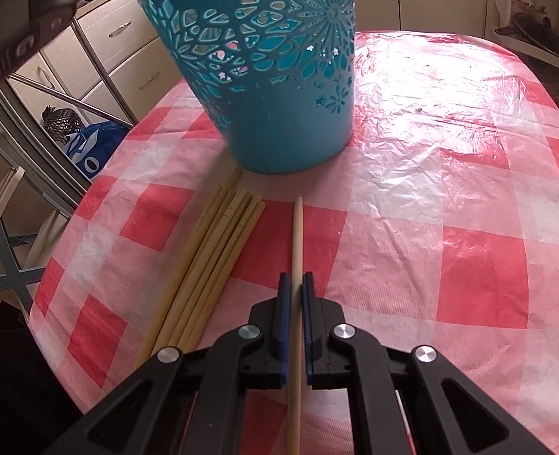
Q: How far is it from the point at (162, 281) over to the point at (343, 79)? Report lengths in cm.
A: It comes to 16.6 centimetres.
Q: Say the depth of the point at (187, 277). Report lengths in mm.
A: 151 millimetres or so.
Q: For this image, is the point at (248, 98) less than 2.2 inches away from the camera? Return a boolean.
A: False
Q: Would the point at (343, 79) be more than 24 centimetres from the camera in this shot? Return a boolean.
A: False
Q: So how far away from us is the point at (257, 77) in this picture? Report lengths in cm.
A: Close to 10.8 centimetres.
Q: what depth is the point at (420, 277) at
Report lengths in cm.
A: 11.5 centimetres from the camera.
